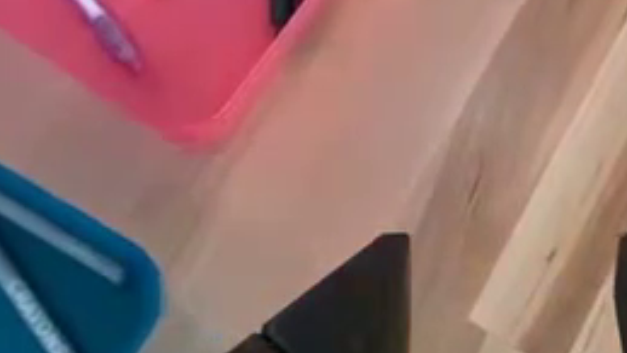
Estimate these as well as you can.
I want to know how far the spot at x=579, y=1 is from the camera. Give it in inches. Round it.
Roughly 13 inches
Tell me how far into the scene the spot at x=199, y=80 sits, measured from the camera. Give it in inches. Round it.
Roughly 13 inches
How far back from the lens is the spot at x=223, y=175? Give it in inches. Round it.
Roughly 13 inches
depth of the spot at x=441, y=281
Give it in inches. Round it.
Roughly 12 inches
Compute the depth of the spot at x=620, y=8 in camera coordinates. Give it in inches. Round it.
Roughly 13 inches
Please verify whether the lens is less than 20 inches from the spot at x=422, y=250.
Yes
